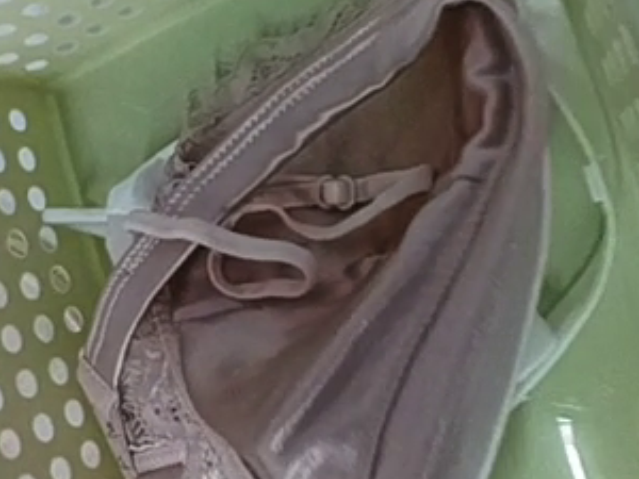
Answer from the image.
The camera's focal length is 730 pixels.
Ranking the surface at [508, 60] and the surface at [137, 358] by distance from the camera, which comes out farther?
surface at [137, 358]
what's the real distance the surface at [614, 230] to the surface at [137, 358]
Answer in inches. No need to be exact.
6
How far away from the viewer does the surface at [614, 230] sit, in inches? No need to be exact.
8
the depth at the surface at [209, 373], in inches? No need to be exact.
7
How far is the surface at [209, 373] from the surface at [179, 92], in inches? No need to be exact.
4
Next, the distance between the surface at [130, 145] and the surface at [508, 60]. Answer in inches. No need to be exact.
6
